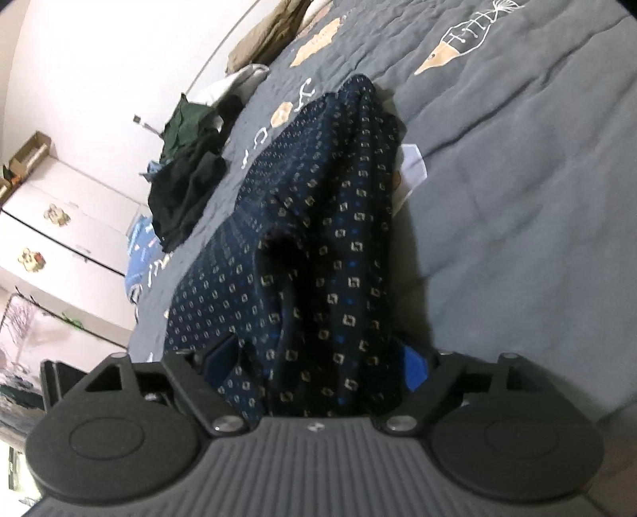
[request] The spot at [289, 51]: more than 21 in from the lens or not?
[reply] yes
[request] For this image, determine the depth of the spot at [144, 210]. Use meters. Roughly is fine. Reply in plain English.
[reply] The distance between the lens and the spot at [144, 210] is 2.34 m.
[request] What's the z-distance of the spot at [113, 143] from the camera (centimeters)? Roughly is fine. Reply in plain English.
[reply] The spot at [113, 143] sits 181 cm from the camera.
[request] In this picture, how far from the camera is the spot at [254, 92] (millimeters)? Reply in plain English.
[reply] Seen from the camera, the spot at [254, 92] lies at a depth of 988 mm.
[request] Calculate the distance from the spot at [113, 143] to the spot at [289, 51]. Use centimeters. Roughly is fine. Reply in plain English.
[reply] Between the spot at [113, 143] and the spot at [289, 51], the distance is 176 cm.
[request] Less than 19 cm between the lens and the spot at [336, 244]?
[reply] yes
